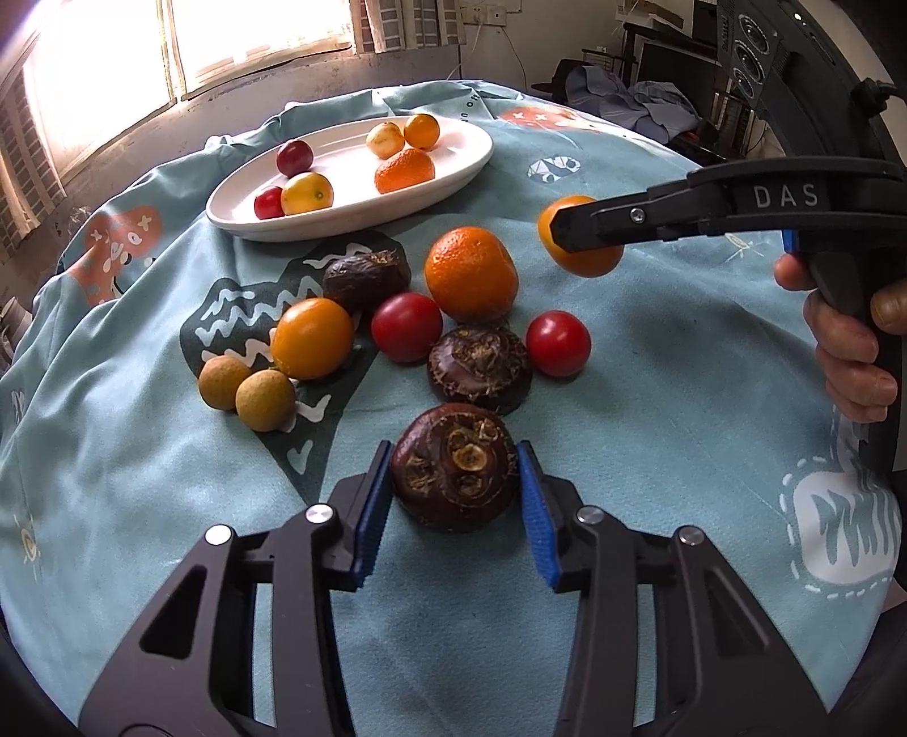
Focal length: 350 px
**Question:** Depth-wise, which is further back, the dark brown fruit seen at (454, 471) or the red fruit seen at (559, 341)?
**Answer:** the red fruit

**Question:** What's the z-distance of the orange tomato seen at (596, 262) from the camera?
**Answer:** 141 mm

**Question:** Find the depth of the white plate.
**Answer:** 288 mm

